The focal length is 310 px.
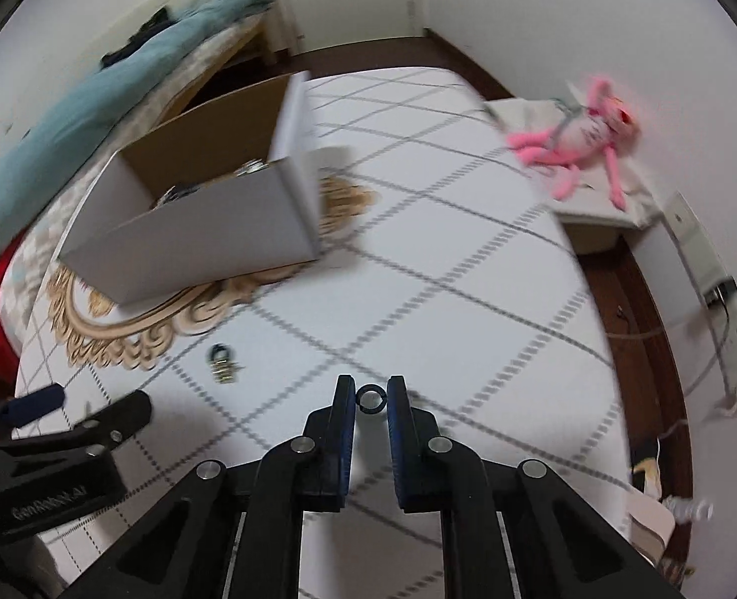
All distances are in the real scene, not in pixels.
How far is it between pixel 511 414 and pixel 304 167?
0.155m

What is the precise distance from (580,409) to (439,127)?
8.99 inches

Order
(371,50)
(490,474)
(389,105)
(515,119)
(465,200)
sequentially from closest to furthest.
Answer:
(490,474) < (465,200) < (389,105) < (515,119) < (371,50)

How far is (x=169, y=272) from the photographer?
16.0 centimetres

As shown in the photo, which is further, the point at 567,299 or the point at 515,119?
the point at 515,119

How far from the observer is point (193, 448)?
13.0 centimetres

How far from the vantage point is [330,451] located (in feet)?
0.238

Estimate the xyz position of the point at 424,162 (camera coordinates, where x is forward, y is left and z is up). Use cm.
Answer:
(20.3, -4.0, 9.8)

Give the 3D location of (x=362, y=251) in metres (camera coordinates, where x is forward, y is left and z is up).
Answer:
(0.172, 0.003, 0.027)

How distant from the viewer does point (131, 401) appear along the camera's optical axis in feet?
0.317

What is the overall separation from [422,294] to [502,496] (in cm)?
11.0

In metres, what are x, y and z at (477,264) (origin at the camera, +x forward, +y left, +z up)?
(0.159, -0.059, 0.019)

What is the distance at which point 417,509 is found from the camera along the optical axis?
0.198 feet

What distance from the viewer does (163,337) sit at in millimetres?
164

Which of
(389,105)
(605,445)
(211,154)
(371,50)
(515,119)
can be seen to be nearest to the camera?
(605,445)

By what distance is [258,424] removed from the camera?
13.4 cm

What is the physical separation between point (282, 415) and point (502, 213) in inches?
6.62

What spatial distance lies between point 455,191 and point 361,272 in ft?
0.275

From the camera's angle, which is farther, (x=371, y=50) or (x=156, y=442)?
(x=371, y=50)

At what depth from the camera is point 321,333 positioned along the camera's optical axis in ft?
0.499

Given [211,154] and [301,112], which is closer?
[301,112]

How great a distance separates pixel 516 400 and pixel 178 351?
18.5 cm

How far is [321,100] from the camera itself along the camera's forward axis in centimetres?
27.3
